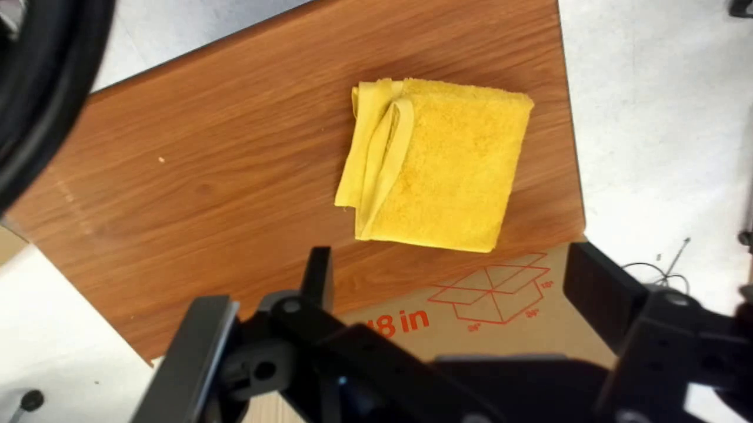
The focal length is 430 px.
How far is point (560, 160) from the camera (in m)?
0.465
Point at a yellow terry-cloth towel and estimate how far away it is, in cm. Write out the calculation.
Location: (440, 130)
Edges: (350, 152), (513, 177)
Apparent span = √((513 − 350)² + (177 − 152)²) = 165 px
True span ≈ 17.4 cm
Depth = focal length × true span / apparent span = 430 × 17.4 / 165 = 45.3 cm
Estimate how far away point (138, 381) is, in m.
1.810
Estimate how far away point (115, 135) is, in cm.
42.4
